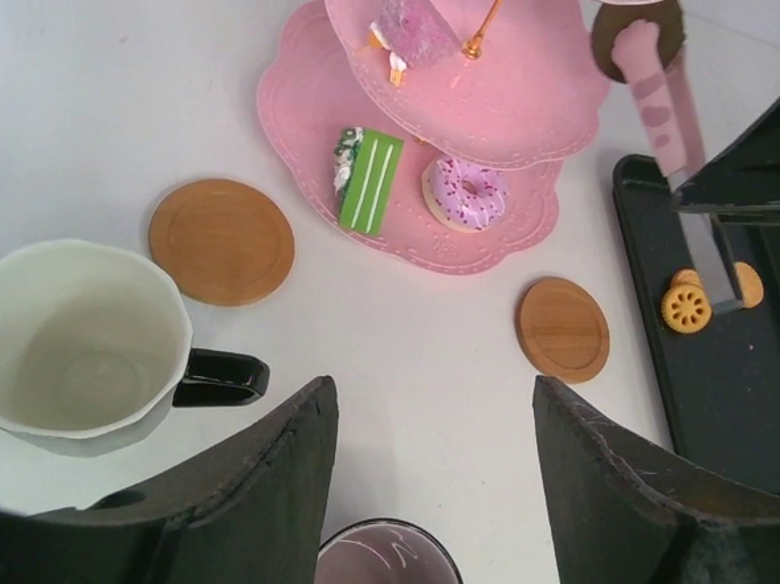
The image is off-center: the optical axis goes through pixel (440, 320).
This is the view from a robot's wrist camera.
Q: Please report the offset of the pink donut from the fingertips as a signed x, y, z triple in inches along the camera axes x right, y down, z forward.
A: (0.8, -4.9, 11.7)
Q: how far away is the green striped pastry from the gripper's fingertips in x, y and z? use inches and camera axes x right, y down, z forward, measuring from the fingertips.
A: (-1.9, -5.3, 9.6)
